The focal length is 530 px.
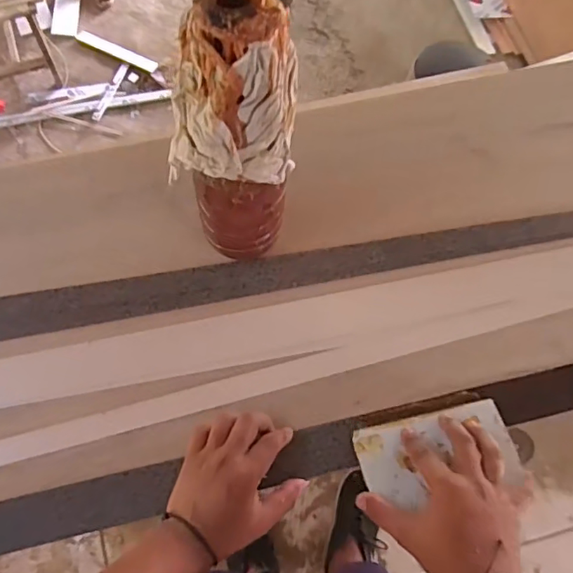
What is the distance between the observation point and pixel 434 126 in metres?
0.655

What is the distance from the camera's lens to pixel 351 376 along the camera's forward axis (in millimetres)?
541

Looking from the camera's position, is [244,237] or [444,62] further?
[444,62]

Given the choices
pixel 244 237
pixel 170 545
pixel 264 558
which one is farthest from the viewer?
pixel 264 558

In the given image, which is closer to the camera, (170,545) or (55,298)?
(170,545)

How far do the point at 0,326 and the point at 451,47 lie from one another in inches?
81.21

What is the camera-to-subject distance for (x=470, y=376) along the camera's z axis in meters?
0.557

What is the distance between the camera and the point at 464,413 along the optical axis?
21.44 inches

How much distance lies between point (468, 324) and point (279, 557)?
2.941 ft

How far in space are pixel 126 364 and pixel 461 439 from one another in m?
0.331

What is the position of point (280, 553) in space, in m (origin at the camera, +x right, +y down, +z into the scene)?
(-0.014, 0.608, 1.223)

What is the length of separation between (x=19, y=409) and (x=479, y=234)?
0.523 meters

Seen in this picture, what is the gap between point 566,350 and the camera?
1.897 feet

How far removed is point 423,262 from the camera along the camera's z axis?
59.1cm

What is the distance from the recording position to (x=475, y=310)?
0.573m

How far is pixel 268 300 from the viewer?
22.46 inches

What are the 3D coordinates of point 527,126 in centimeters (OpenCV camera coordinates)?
(28.8, -19.2, 64.7)

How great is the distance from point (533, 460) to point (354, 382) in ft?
3.445

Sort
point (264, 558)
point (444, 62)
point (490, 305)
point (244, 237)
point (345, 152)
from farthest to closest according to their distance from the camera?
point (444, 62), point (264, 558), point (345, 152), point (490, 305), point (244, 237)

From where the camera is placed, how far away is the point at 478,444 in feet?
1.616

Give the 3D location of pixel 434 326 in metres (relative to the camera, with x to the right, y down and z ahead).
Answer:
(0.153, 0.042, 0.562)

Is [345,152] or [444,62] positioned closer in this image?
[345,152]

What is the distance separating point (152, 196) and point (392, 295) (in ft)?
0.981
